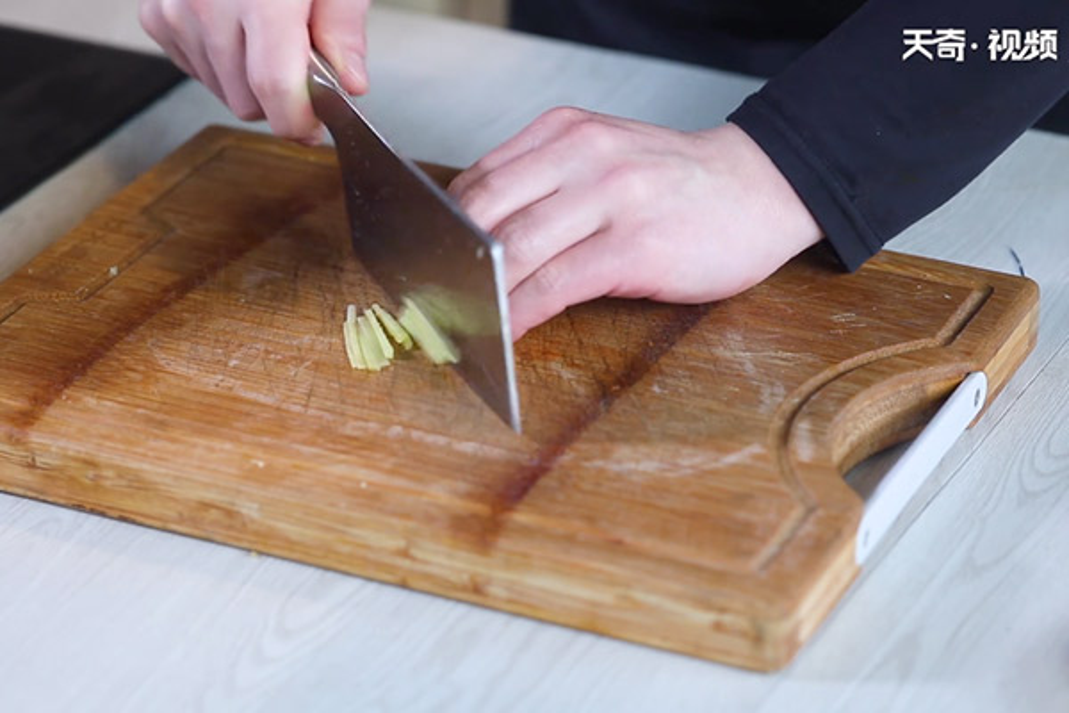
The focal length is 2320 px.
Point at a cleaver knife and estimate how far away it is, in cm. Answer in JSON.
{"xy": [423, 245], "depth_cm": 97.2}
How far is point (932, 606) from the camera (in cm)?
90.1
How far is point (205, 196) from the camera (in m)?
1.134
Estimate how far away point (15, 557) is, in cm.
93.7
